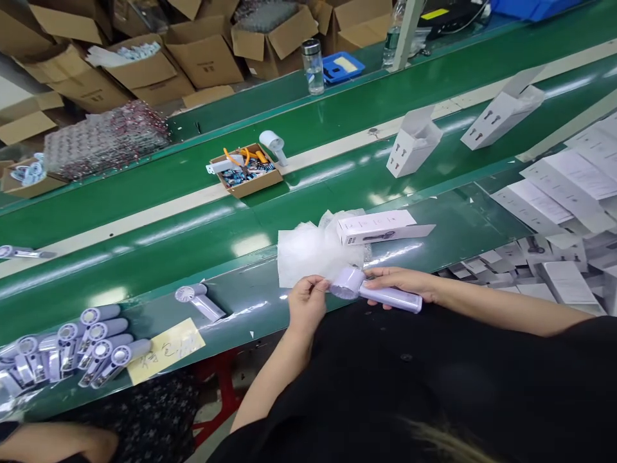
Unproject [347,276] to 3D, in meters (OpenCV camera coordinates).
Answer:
(0.070, 0.110, 0.366)

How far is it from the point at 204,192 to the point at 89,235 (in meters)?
0.48

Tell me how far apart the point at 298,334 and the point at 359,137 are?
32.20 inches

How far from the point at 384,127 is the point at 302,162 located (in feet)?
1.15

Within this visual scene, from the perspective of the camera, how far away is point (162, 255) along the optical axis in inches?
28.52

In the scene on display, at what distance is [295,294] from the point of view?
13.50 inches

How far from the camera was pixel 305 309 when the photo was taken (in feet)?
1.08

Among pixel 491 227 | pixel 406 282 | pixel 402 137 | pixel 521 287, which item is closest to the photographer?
pixel 406 282

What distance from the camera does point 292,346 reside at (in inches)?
12.18

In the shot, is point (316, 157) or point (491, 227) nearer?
point (491, 227)

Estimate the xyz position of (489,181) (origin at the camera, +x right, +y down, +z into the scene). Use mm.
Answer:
(572, -207, 617)

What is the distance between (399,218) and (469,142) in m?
0.47

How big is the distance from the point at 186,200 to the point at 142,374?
0.70 metres

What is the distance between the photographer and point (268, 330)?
21.70 inches

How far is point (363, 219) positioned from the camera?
0.53 metres

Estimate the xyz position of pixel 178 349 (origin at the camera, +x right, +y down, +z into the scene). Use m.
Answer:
(-0.360, 0.435, 0.571)

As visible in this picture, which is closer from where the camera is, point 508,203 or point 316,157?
point 508,203

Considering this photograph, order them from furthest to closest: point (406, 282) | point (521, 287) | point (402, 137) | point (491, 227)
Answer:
point (521, 287) → point (491, 227) → point (402, 137) → point (406, 282)

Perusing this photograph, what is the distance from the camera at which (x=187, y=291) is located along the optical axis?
1.857 feet

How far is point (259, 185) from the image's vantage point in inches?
27.21

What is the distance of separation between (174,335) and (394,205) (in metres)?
0.83

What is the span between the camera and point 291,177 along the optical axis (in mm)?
779
